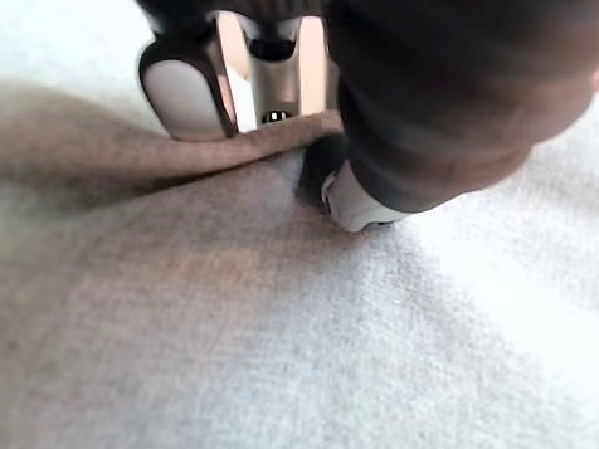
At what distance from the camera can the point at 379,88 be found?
2.36 inches

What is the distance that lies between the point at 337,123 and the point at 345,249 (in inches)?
1.56

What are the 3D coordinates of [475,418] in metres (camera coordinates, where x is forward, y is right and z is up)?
(0.100, 0.049, -0.054)

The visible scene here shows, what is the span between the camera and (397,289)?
109 mm

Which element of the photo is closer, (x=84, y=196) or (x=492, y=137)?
(x=492, y=137)

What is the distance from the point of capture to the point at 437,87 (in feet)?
0.180

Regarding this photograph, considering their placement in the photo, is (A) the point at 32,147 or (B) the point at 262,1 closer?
(B) the point at 262,1

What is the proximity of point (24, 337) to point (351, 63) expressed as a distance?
10.5 centimetres

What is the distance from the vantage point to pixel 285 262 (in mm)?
116

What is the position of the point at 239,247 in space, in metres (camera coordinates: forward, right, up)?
(0.118, -0.018, -0.007)

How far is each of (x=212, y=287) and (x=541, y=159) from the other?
0.112 metres

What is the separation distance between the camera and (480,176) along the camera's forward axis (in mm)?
70

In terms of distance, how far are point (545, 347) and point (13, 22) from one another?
7.82 inches

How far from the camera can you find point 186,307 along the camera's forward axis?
0.111 m

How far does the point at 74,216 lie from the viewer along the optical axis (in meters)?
0.120

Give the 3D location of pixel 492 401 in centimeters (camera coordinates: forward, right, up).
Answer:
(10.1, 5.4, -5.0)

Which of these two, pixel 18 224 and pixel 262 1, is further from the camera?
pixel 18 224

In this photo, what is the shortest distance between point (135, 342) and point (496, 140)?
9.9 cm

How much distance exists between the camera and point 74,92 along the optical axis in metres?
0.127

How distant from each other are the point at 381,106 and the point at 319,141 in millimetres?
62

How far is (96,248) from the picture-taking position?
0.381 feet
